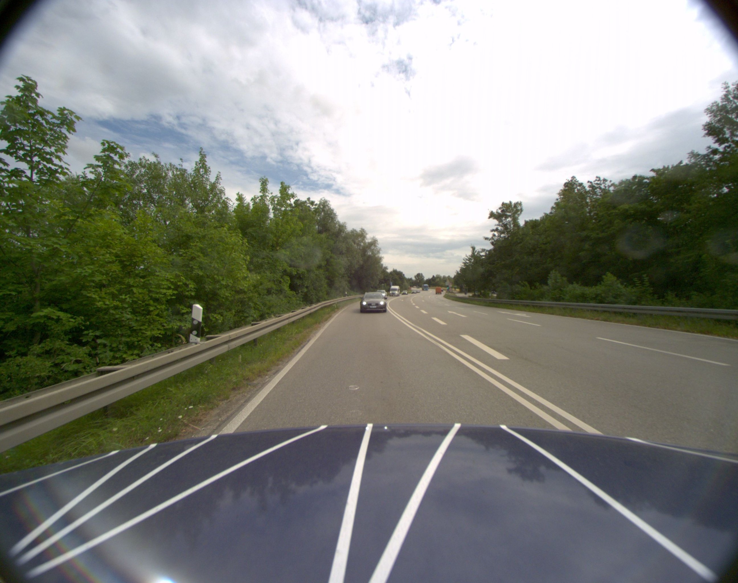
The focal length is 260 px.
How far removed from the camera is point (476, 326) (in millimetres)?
11618

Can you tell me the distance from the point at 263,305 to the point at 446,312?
1248 centimetres

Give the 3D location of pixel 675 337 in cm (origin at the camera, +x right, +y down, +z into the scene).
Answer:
(973, 138, 826)

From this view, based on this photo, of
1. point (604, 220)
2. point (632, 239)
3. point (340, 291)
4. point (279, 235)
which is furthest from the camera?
point (340, 291)

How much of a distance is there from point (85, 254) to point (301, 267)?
13.7 metres

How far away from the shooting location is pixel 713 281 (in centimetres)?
1031

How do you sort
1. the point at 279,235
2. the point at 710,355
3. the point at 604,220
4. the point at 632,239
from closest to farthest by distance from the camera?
the point at 710,355, the point at 279,235, the point at 632,239, the point at 604,220

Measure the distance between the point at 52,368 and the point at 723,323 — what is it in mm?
18438

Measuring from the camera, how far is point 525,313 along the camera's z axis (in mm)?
17890

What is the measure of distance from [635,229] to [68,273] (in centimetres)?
2714

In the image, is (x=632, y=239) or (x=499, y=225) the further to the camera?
(x=499, y=225)

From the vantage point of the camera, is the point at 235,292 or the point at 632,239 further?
the point at 632,239

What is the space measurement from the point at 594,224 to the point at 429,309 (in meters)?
16.7

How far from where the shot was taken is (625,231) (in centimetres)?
1836

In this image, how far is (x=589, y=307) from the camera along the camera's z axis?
1401 centimetres

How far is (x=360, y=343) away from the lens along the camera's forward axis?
8245 millimetres

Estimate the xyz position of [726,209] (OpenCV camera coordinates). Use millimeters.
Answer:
(17850, -4237, 12990)

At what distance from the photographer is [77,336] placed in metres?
3.90

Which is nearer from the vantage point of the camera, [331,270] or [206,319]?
[206,319]

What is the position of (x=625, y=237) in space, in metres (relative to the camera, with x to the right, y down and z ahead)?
(17.88, -3.97, 18.15)

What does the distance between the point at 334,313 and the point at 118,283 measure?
13.4 meters

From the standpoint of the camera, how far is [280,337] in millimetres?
8585

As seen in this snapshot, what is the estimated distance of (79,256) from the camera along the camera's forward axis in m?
4.77
